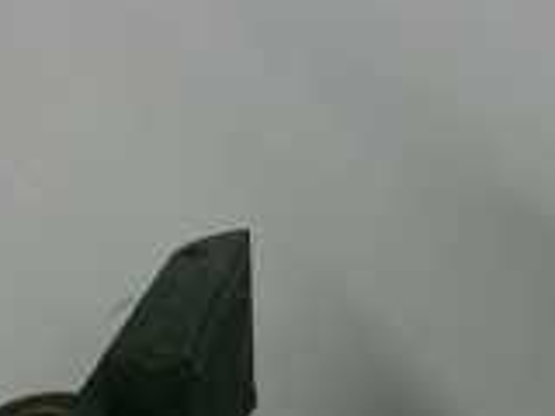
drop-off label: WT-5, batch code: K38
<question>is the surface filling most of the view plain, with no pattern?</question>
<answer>yes, it's plain</answer>
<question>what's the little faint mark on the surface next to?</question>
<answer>it's next to the left side of the dark gripper finger.</answer>
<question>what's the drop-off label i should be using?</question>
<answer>the drop-off label is WT-5.</answer>
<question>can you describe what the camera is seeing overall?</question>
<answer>it's mostly a plain, blank grey surface with some soft shadowing toward the lower right. a dark, angled gripper finger pokes in from the bottom left, and there's a small faint mark on the surface beside it.</answer>
<question>What's the camera depth reading for the point at pixel [355, 36]?</question>
<answer>170 mm</answer>
